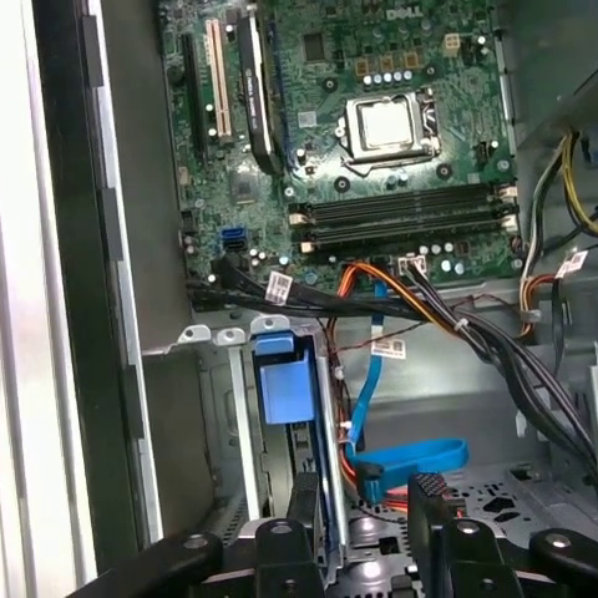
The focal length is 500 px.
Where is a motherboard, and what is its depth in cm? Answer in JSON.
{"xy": [341, 136], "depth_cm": 36.6}
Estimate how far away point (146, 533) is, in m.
0.21
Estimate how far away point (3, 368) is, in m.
0.39
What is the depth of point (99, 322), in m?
0.21
